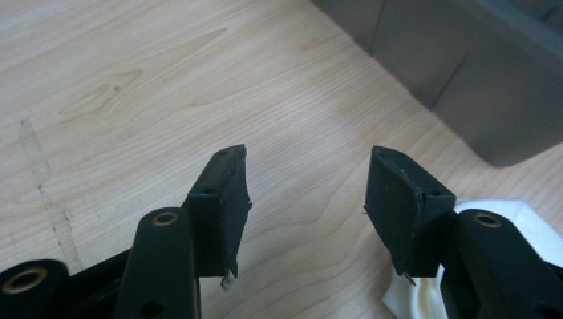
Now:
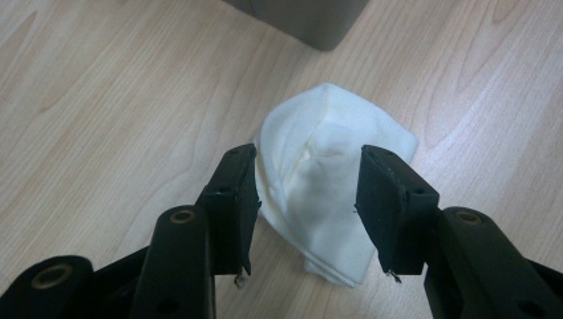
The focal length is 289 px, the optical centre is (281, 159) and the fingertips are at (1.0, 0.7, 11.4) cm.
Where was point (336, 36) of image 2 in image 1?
[507, 157]
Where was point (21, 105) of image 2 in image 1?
[177, 93]
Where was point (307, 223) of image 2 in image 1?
out of view
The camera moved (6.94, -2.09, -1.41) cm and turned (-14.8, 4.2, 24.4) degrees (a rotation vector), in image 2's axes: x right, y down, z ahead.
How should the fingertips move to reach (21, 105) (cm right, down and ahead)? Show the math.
Same point in image 1: (177, 93)
Lens distortion: small
Without the rotation = (177, 93) rotated by (14.8, -4.2, -24.4) degrees = (107, 68)
Parallax in x = 107 - 21 = 86 px
Pixels from centre = 107 - 281 = -174 px
Depth = (focal length · move right - pixels from centre · move ahead) / parallax = (289 · 6.94 - (-174) · (-1.41)) / 86 = (2005.66 - 245.34) / 86 = 1760.32 / 86 = 20.5 cm
Right of the camera ≈ -18.6 cm
Down from the camera ≈ -3.9 cm
Offset = (right, down, depth) - fingertips = (-18.6, -3.9, 20.5) - (1.0, 0.7, 11.4) = (-19.6, -4.6, 9.1) cm
Between the fingers? no
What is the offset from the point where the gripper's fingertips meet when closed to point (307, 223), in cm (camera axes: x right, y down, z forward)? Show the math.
Same point in image 1: out of view, so can't triangulate
Depth by eye ≈ 14.5 cm
Right of the camera = (x - centre x) · depth / focal length = (307 - 281) · 14.5 / 289 = 1.3 cm
Down from the camera = (y - centre y) · depth / focal length = (223 - 159) · 14.5 / 289 = 3.2 cm
Offset = (right, down, depth) - fingertips = (1.3, 3.2, 14.5) - (1.0, 0.7, 11.4) = (0.3, 2.5, 3.1) cm
Between the fingers? no
